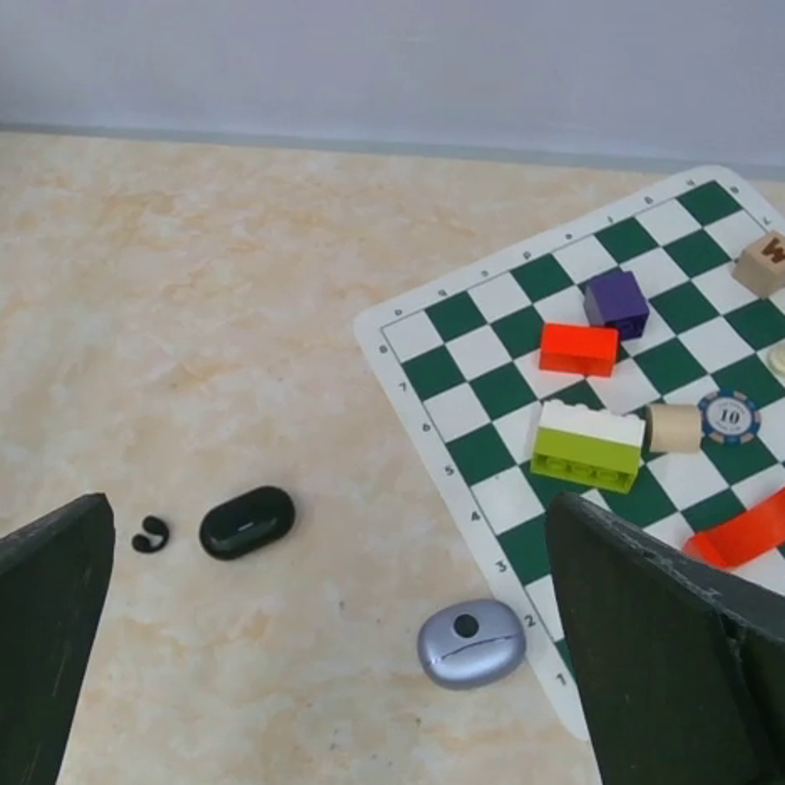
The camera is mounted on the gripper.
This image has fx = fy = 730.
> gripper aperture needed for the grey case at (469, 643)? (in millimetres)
Approximately 62mm.
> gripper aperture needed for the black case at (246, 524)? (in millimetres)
Approximately 37mm.
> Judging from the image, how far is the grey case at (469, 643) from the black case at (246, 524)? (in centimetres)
Approximately 16.1cm.
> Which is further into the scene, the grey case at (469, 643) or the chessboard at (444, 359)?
The chessboard.
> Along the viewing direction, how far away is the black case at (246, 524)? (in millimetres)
Approximately 479mm.
